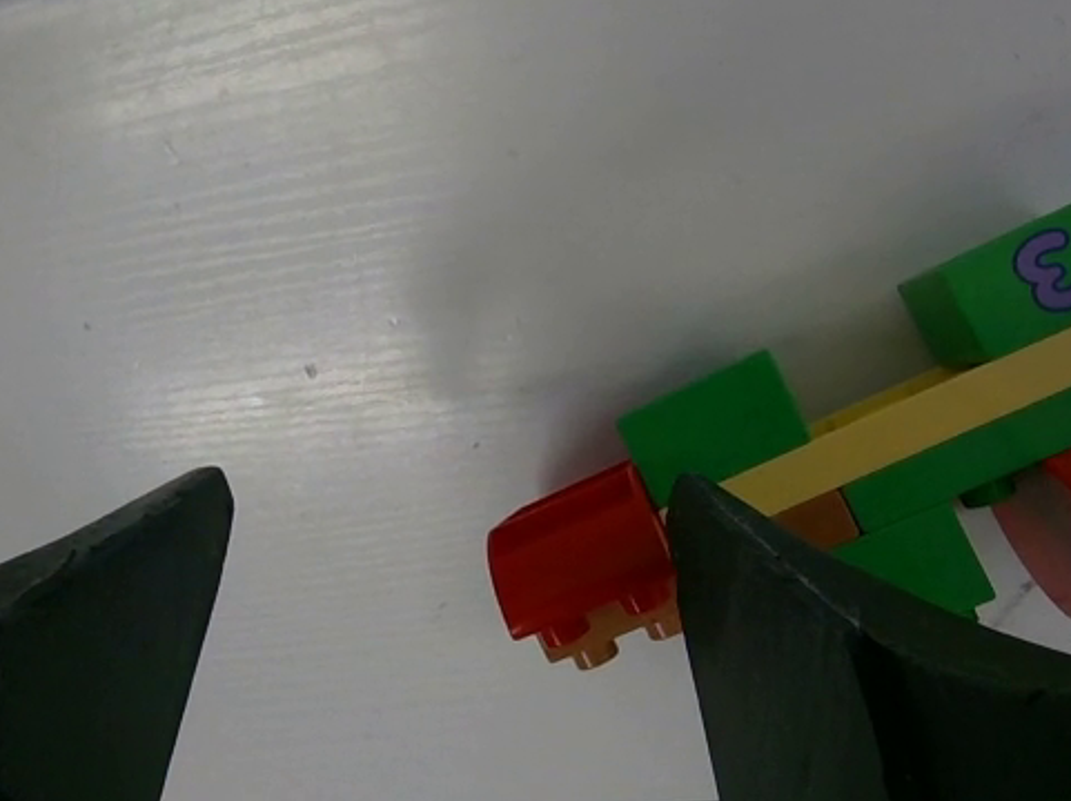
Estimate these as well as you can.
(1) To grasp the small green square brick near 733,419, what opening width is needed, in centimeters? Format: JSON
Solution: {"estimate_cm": 1.9}
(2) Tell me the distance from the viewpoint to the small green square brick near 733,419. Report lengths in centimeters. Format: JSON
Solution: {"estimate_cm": 16.7}
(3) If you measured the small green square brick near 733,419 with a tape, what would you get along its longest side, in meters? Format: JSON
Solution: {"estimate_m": 0.032}
